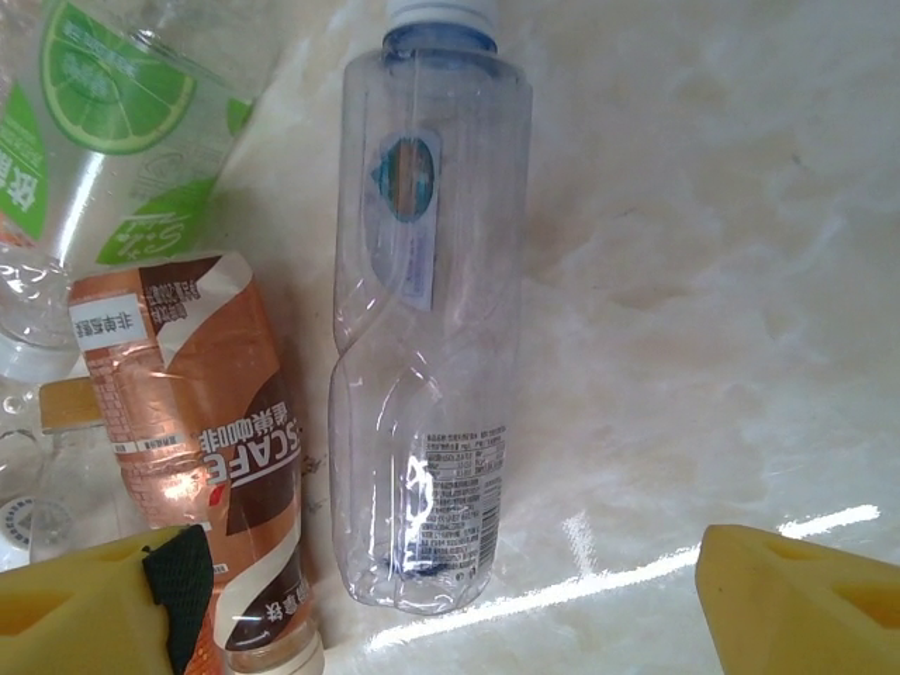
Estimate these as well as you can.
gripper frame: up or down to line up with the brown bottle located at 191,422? Down.
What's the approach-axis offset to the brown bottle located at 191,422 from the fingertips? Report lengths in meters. About 0.073 meters.
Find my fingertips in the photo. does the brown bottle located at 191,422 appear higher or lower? Higher.
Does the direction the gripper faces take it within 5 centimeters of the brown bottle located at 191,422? No.
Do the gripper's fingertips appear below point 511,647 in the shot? No.
